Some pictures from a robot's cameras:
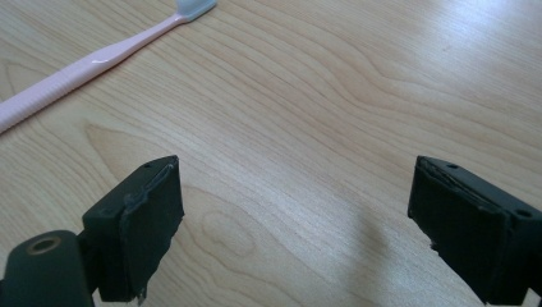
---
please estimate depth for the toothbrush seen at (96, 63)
15.1 centimeters
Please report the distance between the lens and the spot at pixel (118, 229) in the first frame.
5.9 centimeters
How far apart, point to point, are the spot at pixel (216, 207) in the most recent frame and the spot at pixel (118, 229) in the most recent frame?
6.2 centimeters
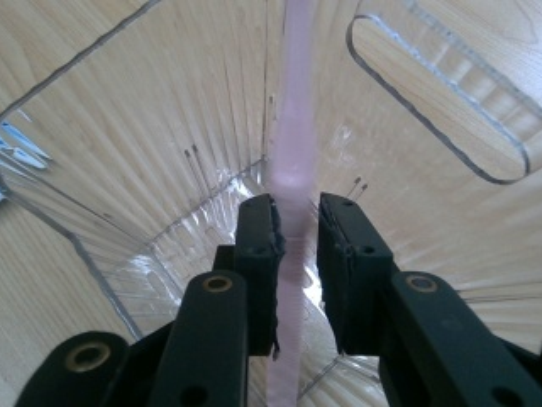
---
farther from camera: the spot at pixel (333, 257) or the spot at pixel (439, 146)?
the spot at pixel (439, 146)
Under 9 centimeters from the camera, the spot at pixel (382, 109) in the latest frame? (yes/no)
no
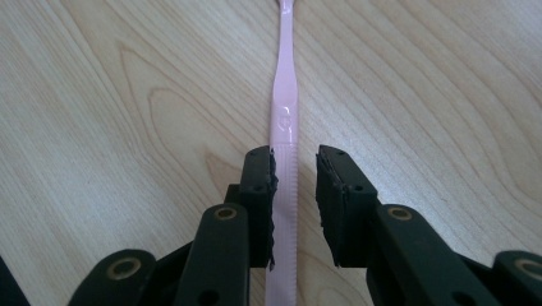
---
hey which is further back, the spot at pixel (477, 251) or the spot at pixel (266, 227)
the spot at pixel (477, 251)
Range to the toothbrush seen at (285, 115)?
12.9 centimeters
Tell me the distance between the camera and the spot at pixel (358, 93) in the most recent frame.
13.1 centimeters
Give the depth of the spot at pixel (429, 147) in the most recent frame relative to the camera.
12.6 centimeters
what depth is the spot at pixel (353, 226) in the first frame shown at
11.8 centimeters
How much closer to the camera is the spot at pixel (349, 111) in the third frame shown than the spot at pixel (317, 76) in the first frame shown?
2.7 centimeters
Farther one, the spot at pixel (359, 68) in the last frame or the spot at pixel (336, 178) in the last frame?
the spot at pixel (359, 68) in the last frame
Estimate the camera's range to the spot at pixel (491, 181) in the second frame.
19.3 centimeters
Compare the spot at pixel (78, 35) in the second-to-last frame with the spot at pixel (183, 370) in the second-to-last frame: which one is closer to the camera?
the spot at pixel (183, 370) in the second-to-last frame
